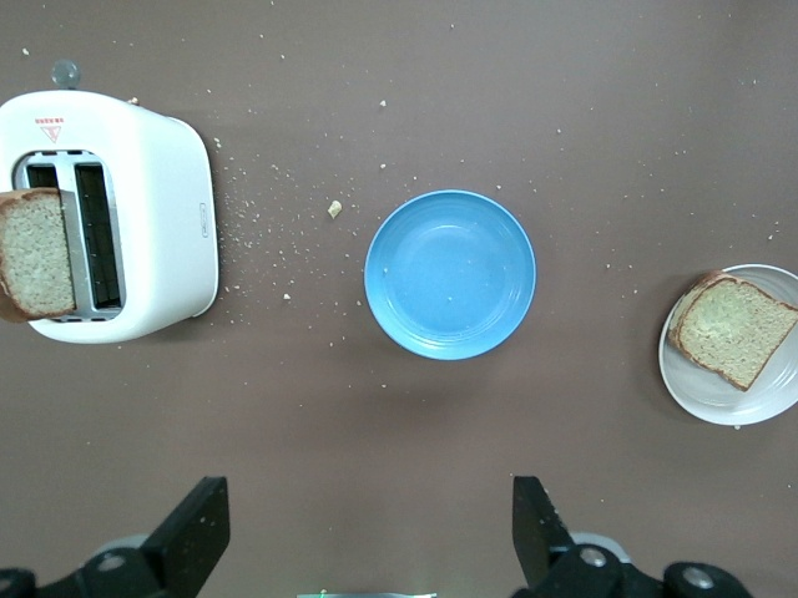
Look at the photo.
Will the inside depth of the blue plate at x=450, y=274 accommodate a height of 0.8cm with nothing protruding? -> yes
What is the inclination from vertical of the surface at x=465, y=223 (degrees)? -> 78 degrees
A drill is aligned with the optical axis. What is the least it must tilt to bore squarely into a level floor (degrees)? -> 10 degrees
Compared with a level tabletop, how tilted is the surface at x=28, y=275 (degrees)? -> 90 degrees
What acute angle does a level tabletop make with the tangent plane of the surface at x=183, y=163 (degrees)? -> 90 degrees
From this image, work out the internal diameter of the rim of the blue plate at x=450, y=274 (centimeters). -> 18.5cm
